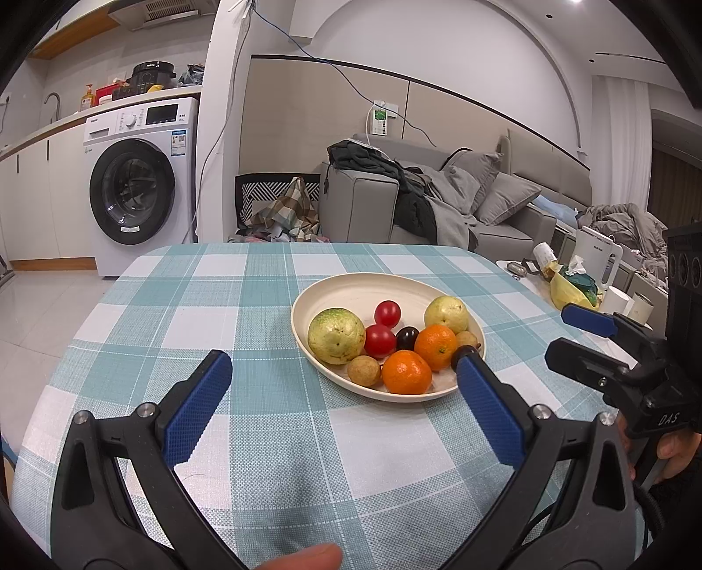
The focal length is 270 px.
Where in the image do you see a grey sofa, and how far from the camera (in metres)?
(502, 240), 1.474 metres

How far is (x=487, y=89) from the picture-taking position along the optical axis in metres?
1.831

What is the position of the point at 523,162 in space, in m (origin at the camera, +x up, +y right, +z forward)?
(1.145, 1.809, 2.099)

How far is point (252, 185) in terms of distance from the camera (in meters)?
1.749

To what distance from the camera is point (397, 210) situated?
1.442 m

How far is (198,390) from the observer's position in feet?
0.251

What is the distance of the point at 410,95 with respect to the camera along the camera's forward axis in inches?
68.65

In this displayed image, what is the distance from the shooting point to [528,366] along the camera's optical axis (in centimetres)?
29.5

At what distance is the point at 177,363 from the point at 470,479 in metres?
0.312

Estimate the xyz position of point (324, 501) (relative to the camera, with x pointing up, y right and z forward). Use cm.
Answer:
(-16.7, -1.4, 14.7)

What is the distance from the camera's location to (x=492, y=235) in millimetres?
1449

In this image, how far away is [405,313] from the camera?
0.379 metres

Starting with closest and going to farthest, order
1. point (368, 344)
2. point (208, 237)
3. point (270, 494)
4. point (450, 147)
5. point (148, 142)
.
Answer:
point (270, 494) → point (368, 344) → point (148, 142) → point (208, 237) → point (450, 147)

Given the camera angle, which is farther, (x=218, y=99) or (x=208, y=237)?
(x=208, y=237)

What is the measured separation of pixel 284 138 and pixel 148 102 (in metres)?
1.001

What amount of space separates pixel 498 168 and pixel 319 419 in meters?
1.933

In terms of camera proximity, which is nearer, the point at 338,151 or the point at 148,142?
the point at 148,142

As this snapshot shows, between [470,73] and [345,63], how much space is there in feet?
3.941
